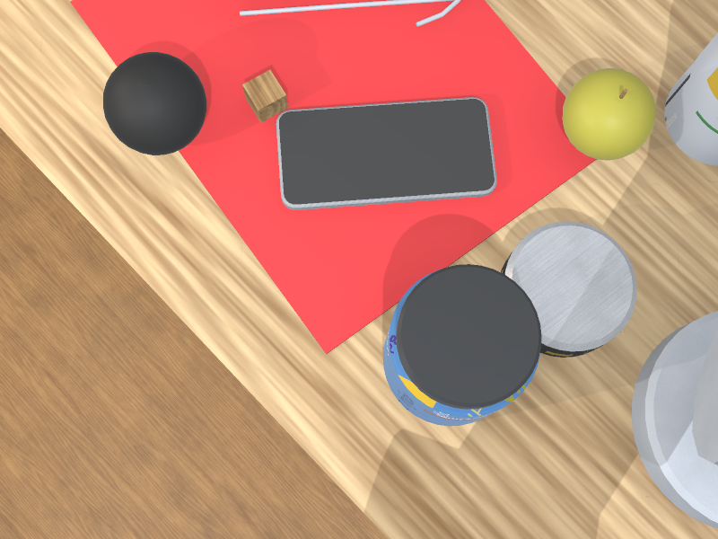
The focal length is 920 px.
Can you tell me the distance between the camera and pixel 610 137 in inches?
23.25

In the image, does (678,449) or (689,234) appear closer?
(678,449)

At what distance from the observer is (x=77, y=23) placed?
655 millimetres

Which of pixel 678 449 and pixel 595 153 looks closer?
pixel 678 449

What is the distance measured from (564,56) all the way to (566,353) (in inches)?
8.63

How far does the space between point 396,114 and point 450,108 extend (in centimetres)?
3.8

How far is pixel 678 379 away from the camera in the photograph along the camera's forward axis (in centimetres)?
56.8

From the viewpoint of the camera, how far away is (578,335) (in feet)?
1.88

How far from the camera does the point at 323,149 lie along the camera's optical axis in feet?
2.05

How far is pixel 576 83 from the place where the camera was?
609 millimetres

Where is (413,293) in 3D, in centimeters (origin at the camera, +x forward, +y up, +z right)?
(51.0, -1.3, 3.0)

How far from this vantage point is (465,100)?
635mm

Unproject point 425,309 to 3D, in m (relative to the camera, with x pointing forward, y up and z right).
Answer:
(0.507, -0.022, 0.037)

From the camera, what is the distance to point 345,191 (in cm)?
61.8

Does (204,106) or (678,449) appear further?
(204,106)

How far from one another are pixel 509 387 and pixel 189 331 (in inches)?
41.12

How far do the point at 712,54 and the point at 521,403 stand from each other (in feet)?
0.81
